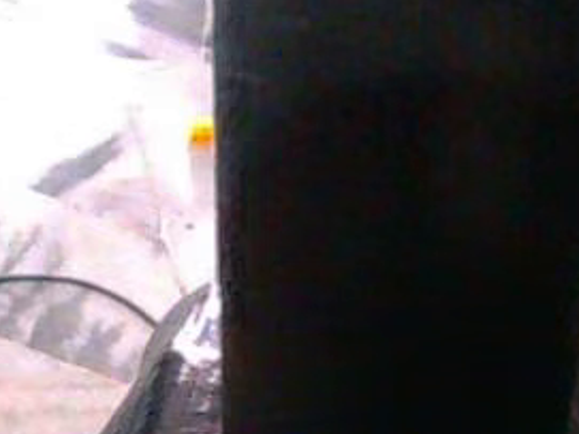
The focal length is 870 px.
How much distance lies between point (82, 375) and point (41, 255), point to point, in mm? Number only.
183
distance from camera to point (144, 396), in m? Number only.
0.07
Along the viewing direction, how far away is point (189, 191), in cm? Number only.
117
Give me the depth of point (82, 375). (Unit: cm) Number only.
93
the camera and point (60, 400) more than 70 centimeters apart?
yep
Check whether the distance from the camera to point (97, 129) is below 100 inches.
yep
